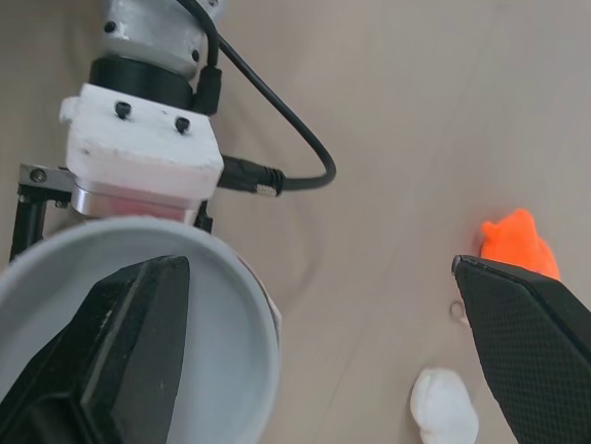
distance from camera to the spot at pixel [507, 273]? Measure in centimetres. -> 8.0cm
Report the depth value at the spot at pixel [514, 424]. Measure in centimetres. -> 7.6cm
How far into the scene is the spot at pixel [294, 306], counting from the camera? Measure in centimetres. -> 28.4cm
